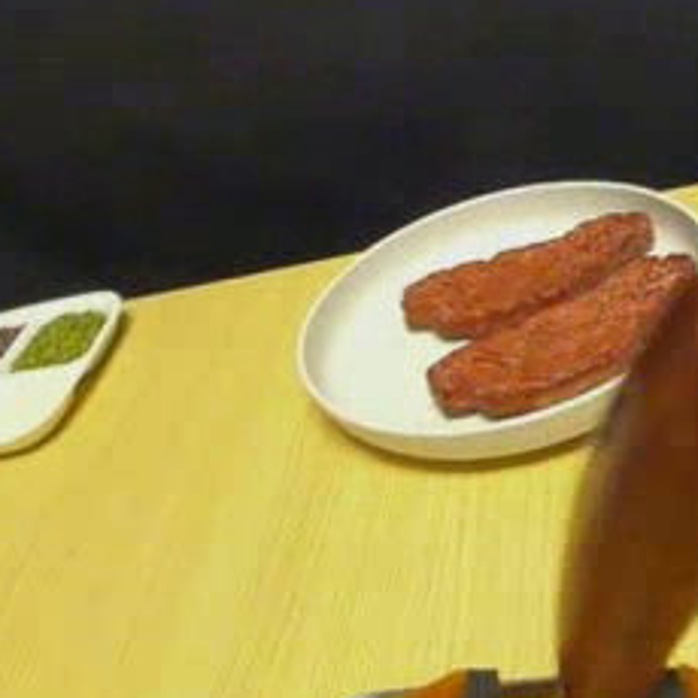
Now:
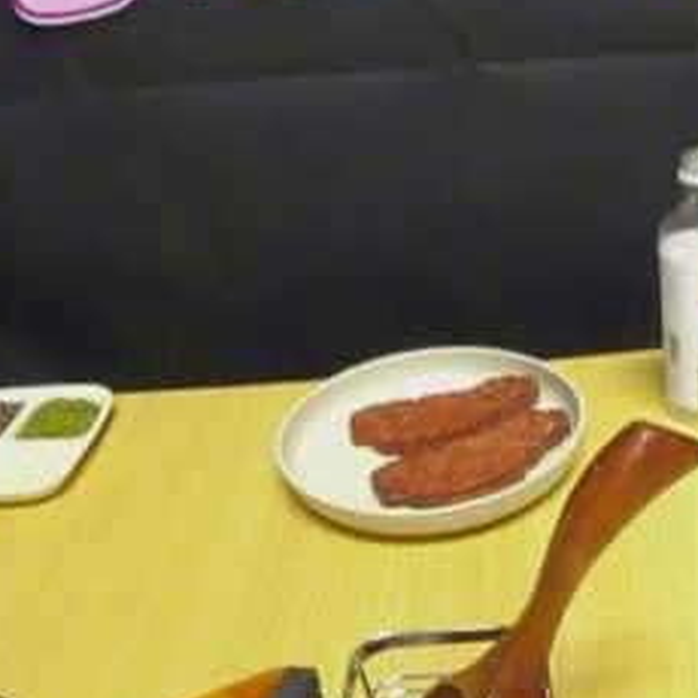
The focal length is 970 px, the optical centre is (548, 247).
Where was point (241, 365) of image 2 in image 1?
[277, 241]
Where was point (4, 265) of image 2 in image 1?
[0, 169]
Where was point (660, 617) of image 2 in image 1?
out of view
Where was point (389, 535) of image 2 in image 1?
[451, 461]
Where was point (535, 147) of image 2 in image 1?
out of view
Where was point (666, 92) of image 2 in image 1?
out of view
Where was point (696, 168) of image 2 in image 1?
out of view
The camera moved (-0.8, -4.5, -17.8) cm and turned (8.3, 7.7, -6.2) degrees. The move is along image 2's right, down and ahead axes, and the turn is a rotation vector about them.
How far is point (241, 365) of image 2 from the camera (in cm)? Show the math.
In image 1: (277, 241)
Lens distortion: too large to triangulate
Depth: about 83.7 cm
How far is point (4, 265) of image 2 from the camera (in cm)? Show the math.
In image 1: (0, 169)
Lens distortion: too large to triangulate
Depth: about 78.0 cm
